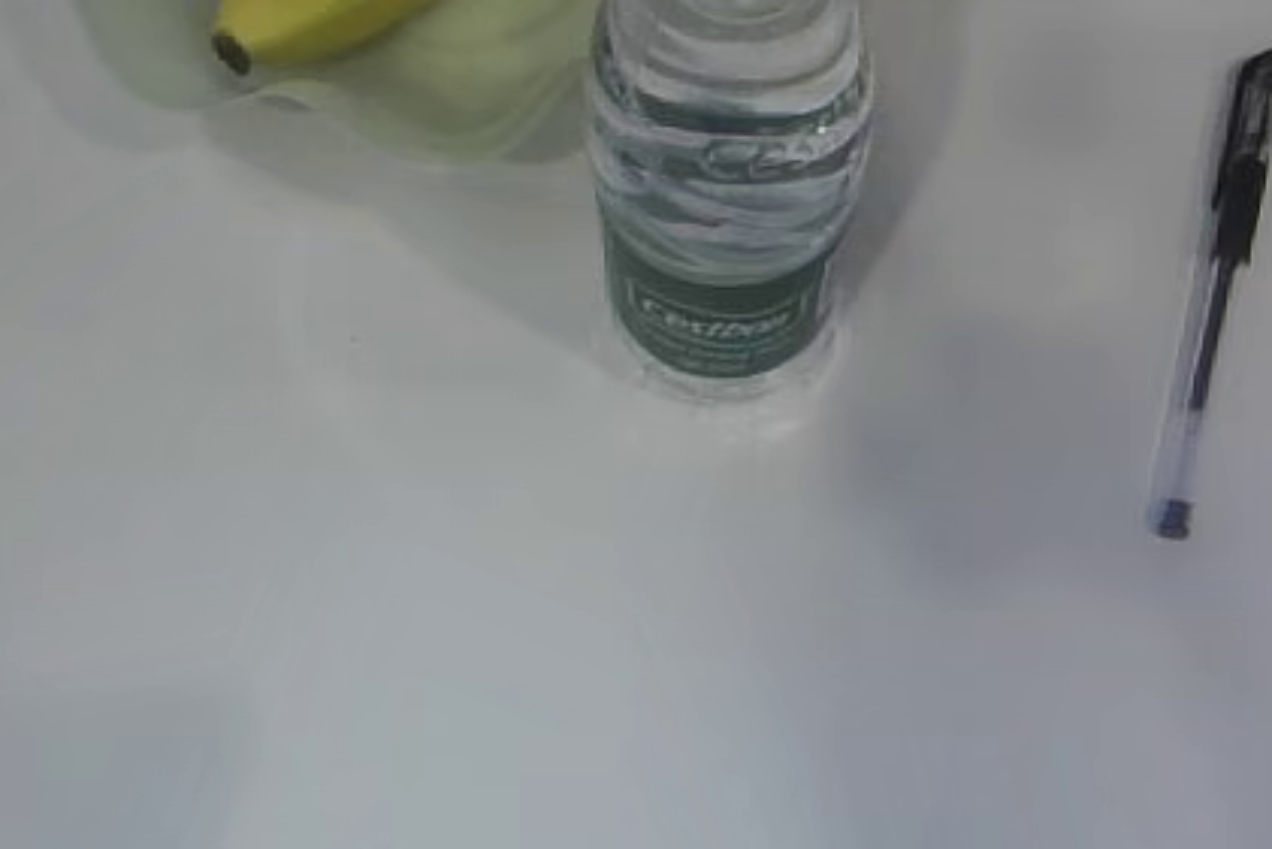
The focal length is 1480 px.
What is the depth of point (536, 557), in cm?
38.4
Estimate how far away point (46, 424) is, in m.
0.381
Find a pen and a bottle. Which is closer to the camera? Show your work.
Pen: pixel (1255, 83), depth ≈ 42.8 cm
Bottle: pixel (732, 67), depth ≈ 27.0 cm
Comparison: 27.0 < 42.8
Answer: bottle
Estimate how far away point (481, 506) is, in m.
0.386
